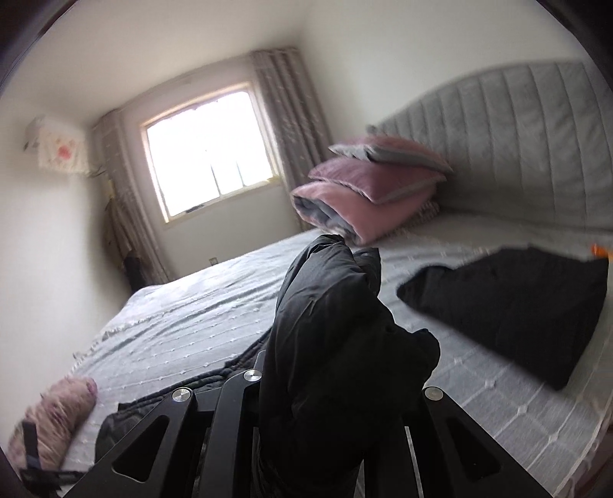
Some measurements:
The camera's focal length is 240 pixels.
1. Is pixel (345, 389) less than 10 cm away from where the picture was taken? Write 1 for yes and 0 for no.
1
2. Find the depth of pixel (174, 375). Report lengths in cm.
48.3 cm
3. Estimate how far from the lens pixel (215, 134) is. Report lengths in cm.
213.6 cm
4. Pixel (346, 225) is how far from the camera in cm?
100.9 cm
